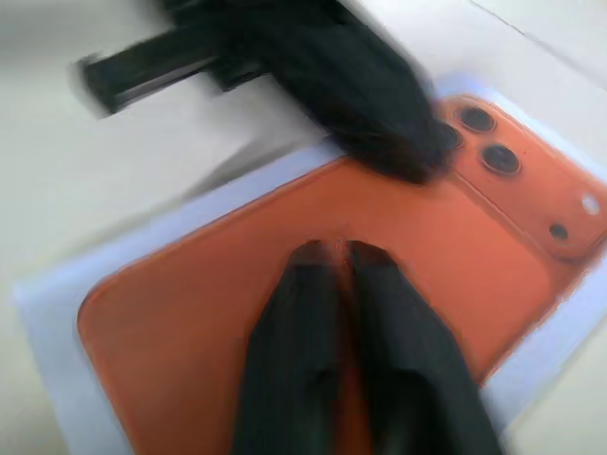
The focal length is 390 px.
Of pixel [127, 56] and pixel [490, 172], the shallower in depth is pixel [127, 56].
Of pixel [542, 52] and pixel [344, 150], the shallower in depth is pixel [344, 150].
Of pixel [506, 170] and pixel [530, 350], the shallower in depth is pixel [530, 350].
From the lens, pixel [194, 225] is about 11.9 cm away.
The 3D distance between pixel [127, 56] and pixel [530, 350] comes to 14.3 cm.
